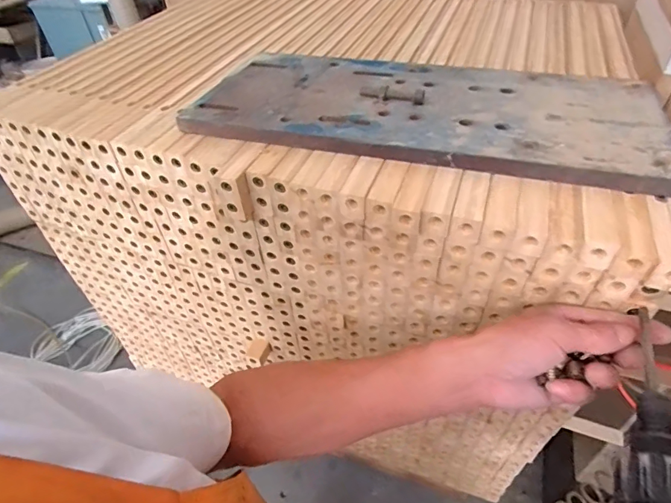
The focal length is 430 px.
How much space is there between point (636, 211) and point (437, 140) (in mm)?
174

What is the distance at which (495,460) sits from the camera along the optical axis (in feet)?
2.092

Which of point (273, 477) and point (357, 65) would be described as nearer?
point (357, 65)

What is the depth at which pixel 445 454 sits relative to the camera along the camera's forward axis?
2.264 feet

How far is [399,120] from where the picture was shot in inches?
17.22

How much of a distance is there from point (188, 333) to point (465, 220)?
567 mm

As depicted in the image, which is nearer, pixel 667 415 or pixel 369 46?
pixel 667 415

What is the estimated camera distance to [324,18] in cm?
79.5

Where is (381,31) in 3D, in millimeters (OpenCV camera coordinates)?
(75, -359, 715)

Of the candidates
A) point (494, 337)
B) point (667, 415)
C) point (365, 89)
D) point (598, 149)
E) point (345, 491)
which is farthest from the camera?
point (345, 491)

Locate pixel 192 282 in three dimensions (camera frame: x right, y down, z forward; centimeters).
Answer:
(-20.3, 4.4, 61.0)

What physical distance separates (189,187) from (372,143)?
20.6 centimetres

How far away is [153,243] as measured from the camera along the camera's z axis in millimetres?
583

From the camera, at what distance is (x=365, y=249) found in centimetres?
41.2

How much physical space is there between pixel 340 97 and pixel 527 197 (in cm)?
23.6

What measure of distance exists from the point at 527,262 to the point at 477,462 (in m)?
0.457

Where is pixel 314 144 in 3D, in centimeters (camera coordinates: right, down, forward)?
(-2.1, -10.6, 43.5)

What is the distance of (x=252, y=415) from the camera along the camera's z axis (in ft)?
1.192

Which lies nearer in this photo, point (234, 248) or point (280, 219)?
point (280, 219)

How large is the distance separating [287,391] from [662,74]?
1.666 feet

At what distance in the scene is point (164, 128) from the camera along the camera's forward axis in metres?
0.490

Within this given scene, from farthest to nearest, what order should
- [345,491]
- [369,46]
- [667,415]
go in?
[345,491] → [369,46] → [667,415]

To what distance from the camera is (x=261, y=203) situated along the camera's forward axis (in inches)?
17.24
